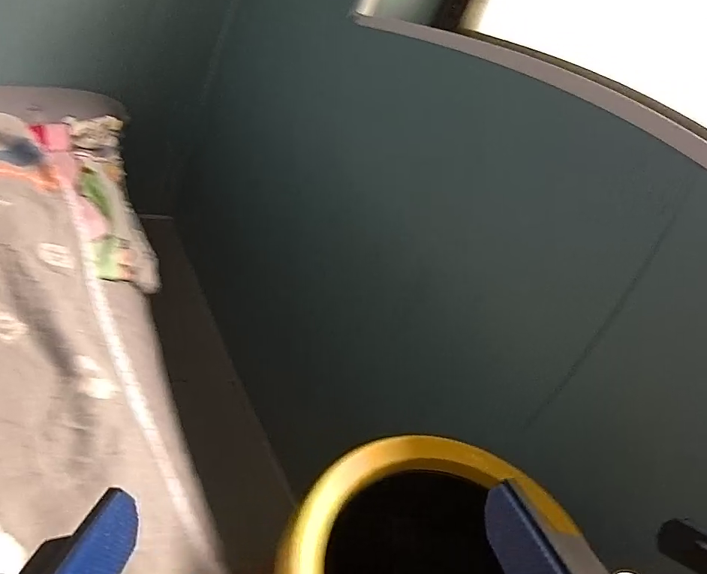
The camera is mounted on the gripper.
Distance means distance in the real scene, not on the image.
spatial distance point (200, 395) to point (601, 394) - 88 cm.
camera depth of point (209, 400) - 102 cm.
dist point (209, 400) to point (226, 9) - 129 cm.
